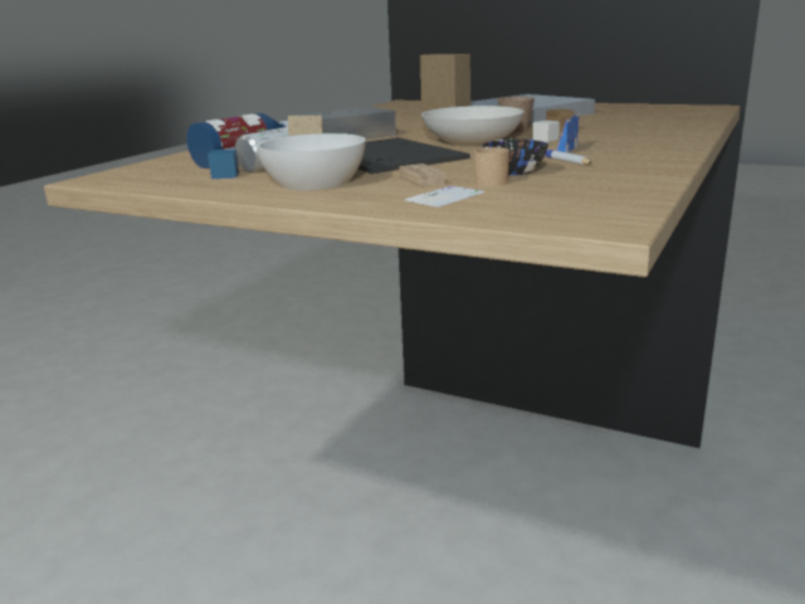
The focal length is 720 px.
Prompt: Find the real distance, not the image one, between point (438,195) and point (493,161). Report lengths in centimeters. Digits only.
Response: 8.6

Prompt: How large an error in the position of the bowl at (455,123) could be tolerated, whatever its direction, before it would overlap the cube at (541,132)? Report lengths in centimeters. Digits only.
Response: 2.1

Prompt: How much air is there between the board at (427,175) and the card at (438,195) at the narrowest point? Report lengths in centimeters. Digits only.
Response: 1.5

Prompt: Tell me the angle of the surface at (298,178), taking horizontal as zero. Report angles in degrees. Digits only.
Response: 58

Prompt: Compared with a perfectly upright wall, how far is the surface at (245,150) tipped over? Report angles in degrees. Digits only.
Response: 1

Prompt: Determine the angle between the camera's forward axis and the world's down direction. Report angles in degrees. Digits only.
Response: 68

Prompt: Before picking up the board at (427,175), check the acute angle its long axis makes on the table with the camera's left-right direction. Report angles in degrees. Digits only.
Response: 68

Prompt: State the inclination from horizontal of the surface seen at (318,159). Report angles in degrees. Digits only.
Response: 77

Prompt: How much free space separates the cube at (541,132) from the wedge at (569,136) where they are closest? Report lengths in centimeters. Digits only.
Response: 4.3

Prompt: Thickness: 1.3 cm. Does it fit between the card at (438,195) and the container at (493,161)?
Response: yes

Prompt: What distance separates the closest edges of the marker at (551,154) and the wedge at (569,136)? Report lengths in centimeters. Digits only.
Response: 1.8

